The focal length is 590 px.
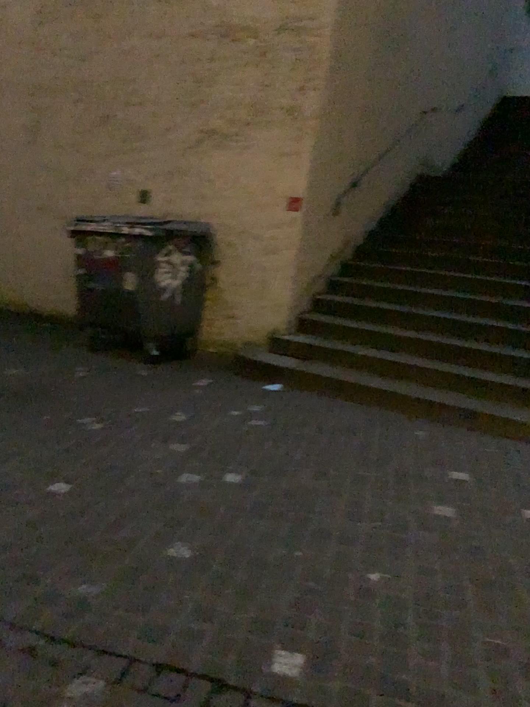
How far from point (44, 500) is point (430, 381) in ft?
10.0

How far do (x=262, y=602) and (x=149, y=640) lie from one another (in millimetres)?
441

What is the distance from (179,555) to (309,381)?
2.55 meters

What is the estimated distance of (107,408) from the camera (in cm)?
410

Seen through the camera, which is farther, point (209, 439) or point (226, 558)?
point (209, 439)

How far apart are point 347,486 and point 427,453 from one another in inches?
30.1

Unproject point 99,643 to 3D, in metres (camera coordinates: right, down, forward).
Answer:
(-0.55, 0.99, 1.96)

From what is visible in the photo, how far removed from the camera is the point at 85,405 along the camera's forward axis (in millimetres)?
4117

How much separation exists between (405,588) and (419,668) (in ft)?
1.38

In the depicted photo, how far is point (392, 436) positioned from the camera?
3945 millimetres

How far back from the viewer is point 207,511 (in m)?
2.84

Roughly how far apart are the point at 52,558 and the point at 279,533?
973 mm

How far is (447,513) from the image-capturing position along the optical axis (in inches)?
116

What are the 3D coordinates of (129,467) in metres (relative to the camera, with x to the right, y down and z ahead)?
(-0.74, 0.67, 3.24)

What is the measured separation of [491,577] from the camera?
2.44 meters

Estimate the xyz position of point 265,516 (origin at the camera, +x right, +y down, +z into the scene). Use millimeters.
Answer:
(5, 819, 2822)

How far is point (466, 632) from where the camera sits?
210 centimetres

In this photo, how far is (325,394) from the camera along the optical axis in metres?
4.68

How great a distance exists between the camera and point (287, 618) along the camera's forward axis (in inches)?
83.6
